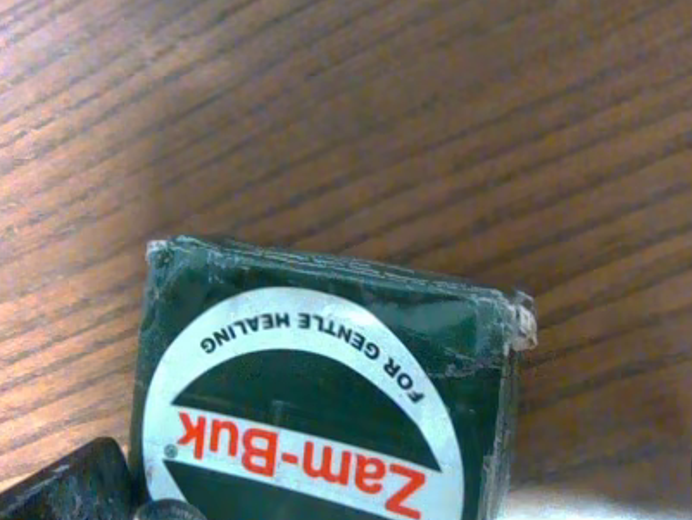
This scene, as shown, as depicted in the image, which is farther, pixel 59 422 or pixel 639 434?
pixel 59 422

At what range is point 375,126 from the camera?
0.362 ft

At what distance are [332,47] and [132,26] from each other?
45 millimetres

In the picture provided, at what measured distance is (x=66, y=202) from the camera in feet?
0.42

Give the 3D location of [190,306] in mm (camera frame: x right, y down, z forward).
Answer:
(-25, 8, 93)

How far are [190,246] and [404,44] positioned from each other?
0.183 feet

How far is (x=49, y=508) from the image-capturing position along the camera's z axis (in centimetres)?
7.7

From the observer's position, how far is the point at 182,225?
0.399 feet

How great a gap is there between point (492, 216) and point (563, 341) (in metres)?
0.03

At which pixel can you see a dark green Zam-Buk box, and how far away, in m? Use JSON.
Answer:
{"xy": [323, 417], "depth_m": 0.086}

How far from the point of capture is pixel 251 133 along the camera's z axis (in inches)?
4.61

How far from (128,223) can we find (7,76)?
0.145 feet

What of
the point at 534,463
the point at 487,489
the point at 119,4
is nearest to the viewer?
the point at 487,489

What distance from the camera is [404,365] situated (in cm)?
8.3

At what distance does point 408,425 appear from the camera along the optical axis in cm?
8.2

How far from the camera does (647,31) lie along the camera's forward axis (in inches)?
3.82

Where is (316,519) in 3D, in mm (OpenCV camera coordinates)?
(-4, 40, 86)

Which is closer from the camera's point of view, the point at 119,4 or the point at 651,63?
the point at 651,63
